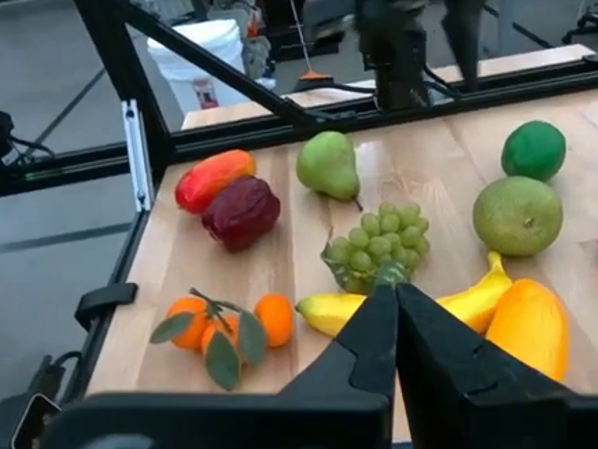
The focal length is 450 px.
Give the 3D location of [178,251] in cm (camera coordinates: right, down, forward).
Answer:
(-13.4, 3.1, 52.1)

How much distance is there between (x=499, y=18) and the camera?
2.758m

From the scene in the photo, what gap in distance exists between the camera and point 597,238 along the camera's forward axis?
40.3 cm

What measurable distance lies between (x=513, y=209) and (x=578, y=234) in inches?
3.90

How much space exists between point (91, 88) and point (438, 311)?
406.5 centimetres

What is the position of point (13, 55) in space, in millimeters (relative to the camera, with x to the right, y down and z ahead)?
(-2857, -1699, 4775)

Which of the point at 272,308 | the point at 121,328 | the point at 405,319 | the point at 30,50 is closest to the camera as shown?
the point at 405,319

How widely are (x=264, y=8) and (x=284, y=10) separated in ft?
0.513

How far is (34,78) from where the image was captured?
4.118 meters

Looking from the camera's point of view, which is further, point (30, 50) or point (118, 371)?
point (30, 50)

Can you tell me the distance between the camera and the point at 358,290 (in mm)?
386

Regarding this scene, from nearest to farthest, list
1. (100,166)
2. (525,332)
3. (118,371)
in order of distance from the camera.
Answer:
(525,332) < (118,371) < (100,166)

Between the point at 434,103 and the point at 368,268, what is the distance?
0.367 metres

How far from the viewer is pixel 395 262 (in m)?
0.386

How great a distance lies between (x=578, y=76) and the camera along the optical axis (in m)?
0.629

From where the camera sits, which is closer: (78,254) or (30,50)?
(78,254)

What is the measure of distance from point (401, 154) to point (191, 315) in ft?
1.157

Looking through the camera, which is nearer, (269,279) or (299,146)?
(269,279)

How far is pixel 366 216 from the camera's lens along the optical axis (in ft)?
1.339

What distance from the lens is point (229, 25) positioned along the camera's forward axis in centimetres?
220.6

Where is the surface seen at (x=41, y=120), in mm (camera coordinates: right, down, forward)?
(-1783, -729, 3297)

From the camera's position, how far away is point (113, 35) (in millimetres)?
570

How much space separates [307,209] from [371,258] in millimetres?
166
